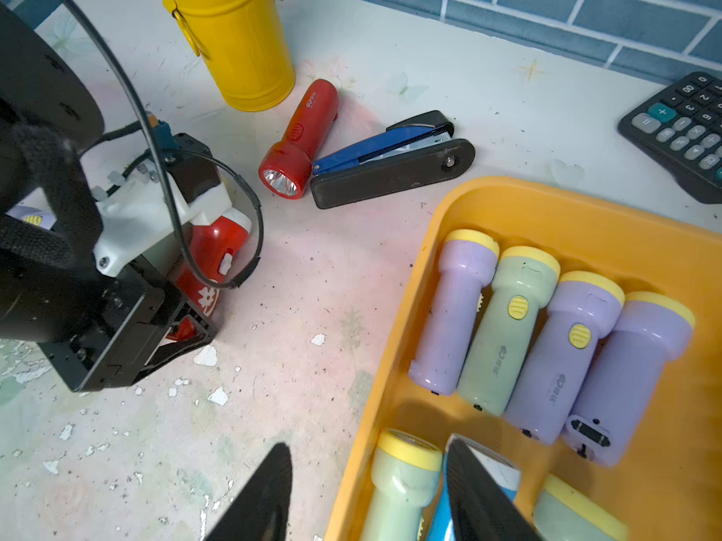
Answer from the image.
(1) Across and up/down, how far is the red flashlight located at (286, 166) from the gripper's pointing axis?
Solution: Left by 2.8 inches / up by 2.0 inches
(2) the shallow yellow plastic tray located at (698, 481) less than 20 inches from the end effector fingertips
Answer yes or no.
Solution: Yes
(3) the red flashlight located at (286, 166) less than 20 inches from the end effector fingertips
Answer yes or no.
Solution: Yes
